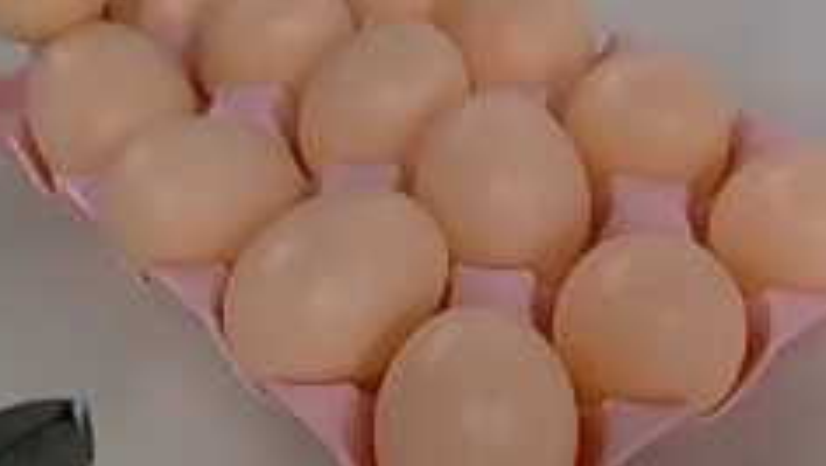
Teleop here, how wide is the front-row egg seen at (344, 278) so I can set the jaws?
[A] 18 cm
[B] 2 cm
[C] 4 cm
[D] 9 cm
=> C
